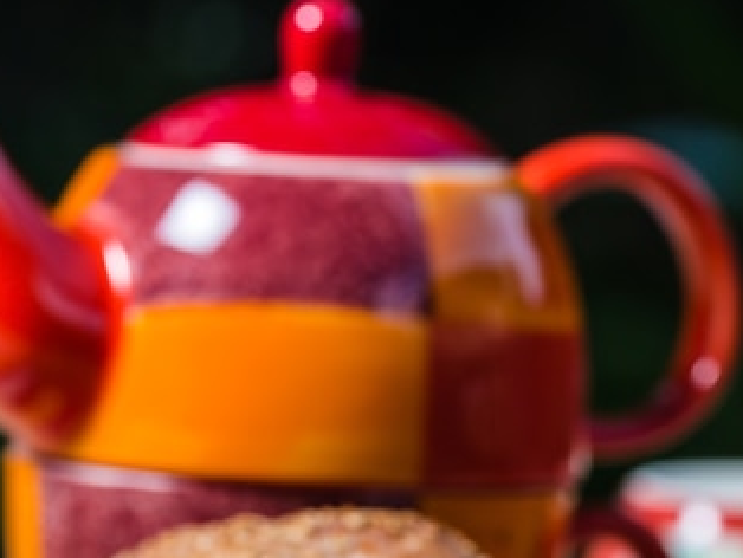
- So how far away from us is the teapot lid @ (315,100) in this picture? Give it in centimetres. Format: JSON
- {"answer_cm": 83.8}
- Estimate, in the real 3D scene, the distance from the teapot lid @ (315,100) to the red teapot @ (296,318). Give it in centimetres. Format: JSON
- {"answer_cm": 5.9}
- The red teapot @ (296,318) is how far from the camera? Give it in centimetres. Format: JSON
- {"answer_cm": 81.2}
